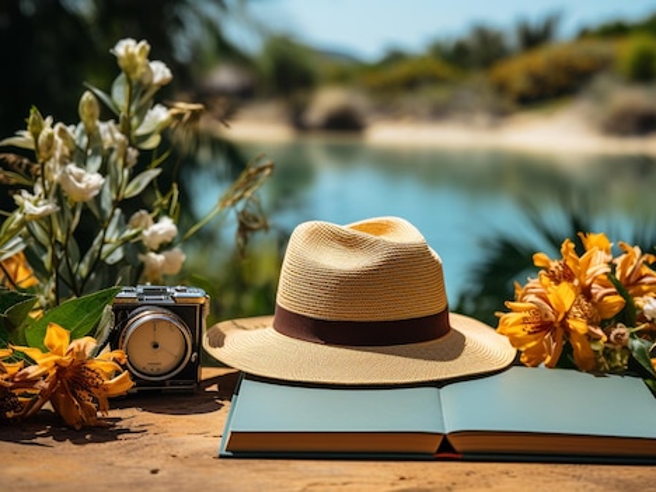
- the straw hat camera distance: 156 centimeters
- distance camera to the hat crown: 156 centimeters
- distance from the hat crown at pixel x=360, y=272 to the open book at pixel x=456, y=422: 21 centimeters
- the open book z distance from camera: 142 centimeters
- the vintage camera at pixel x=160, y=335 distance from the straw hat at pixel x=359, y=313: 19 centimeters
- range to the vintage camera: 154 centimeters
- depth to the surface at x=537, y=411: 146 centimeters
